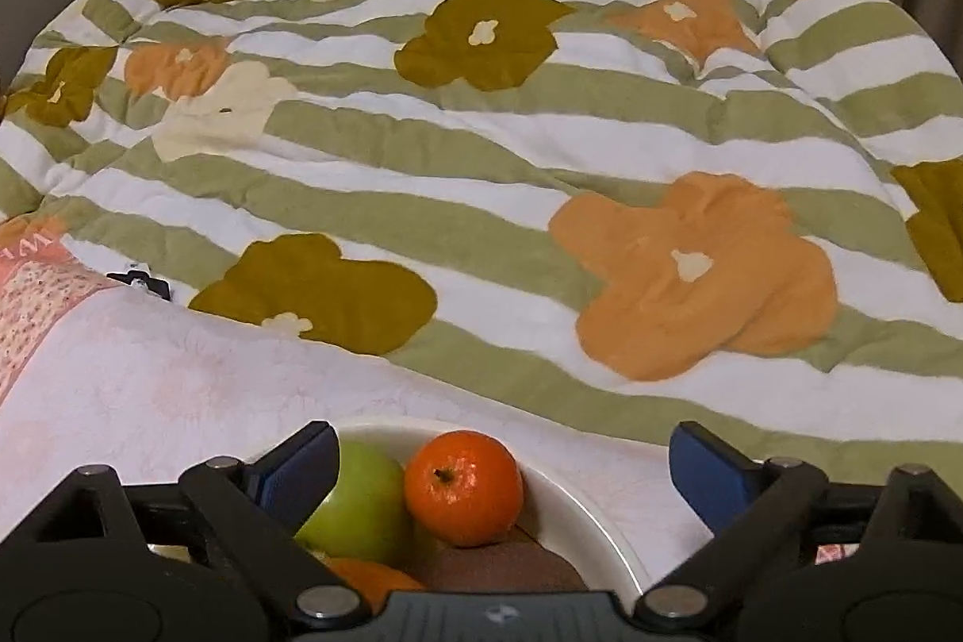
Which of the brown fruit at pixel [504, 567] or the green apple would a right-to-left scan of the image pass over first?
The brown fruit.

In this frame rotated by 180 degrees, is the green apple to the right or left of the brown fruit at pixel [504, 567]?
Right.

